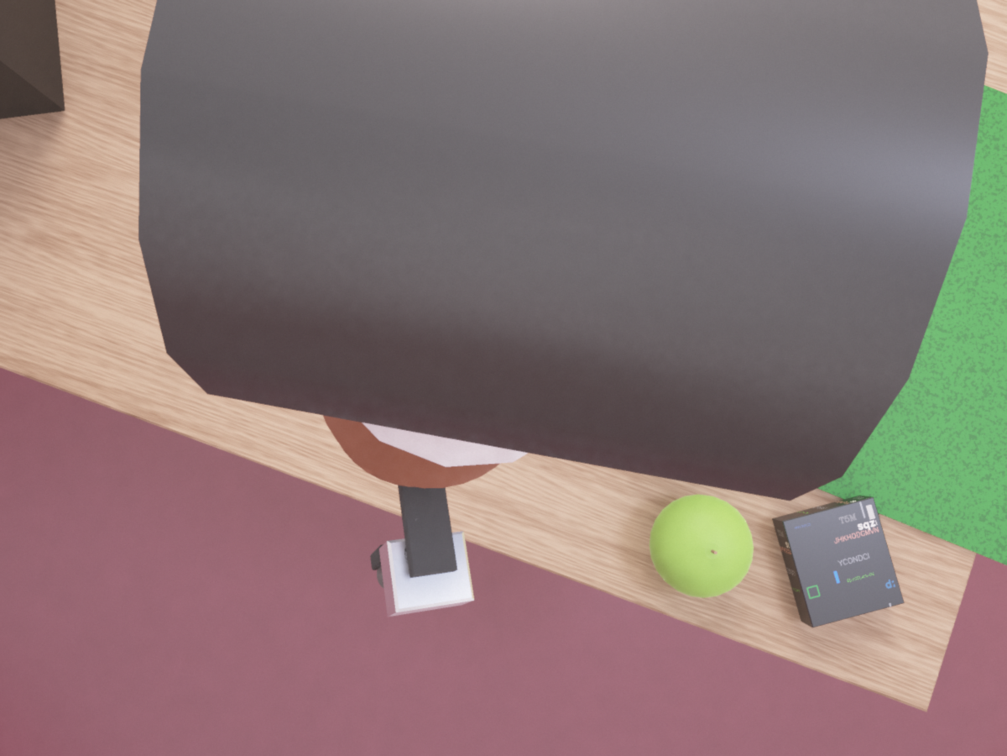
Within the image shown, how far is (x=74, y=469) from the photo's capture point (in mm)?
1633

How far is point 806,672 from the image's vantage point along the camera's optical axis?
1.605 m

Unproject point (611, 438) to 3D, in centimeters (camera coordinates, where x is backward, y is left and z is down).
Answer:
(-14.0, -1.8, 1.0)

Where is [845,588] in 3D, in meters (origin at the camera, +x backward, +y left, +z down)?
(-0.676, -0.276, 0.170)

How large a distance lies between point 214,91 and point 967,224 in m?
0.764

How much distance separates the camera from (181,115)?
0.380 ft

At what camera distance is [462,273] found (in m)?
0.120

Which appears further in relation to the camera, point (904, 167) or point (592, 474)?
point (592, 474)

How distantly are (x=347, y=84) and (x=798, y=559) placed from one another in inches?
25.51

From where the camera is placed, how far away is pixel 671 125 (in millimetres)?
114

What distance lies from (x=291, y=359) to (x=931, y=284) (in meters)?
0.096

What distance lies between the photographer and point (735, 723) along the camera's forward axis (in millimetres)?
1596

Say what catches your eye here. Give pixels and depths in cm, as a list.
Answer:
- box [837,560]: 67.8 cm

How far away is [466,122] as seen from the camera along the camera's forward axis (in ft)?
0.373

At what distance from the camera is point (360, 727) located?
159.3 cm

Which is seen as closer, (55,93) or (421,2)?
(421,2)

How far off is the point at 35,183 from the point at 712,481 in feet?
2.475

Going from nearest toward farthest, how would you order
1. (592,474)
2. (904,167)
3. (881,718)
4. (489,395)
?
(904,167), (489,395), (592,474), (881,718)
